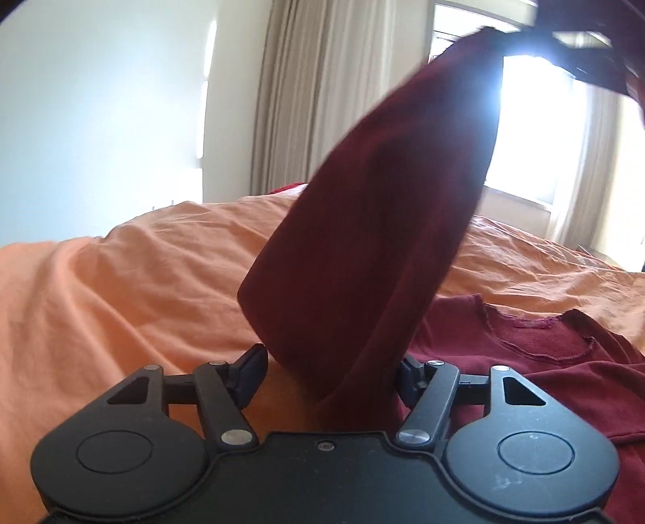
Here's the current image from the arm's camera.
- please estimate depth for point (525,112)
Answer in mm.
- Approximately 2234 mm
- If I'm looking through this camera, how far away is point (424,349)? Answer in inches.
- Approximately 10.5 in
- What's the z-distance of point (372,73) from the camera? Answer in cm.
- Approximately 199.3 cm
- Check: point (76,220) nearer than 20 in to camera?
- No
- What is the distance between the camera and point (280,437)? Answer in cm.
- Approximately 6.0 cm
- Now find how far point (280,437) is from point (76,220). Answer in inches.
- Approximately 59.5 in
